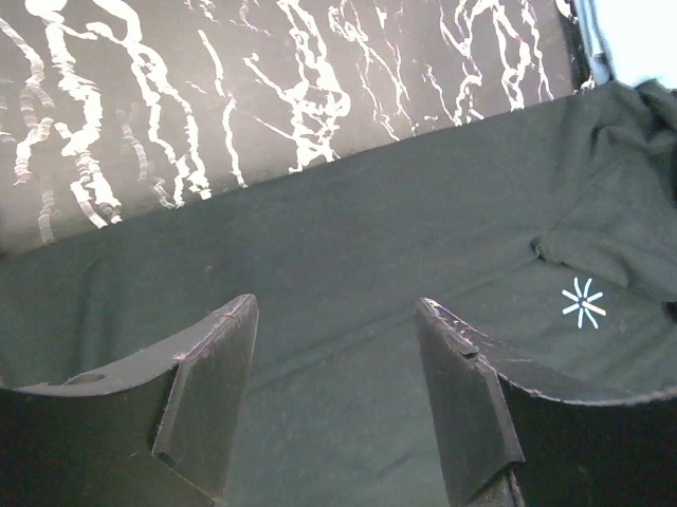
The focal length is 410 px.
Question: Taking depth into account, what's the distance between the spot at pixel (420, 19) and the spot at pixel (189, 104)? Answer in inches. No need to be exact.
Answer: roughly 9 in

Question: depth from camera for the spot at pixel (549, 19)
Answer in inches. No need to be exact.
Answer: roughly 17 in

Question: I need to know which is nearer the camera, the spot at pixel (398, 464) or the spot at pixel (513, 399).
Answer: the spot at pixel (513, 399)

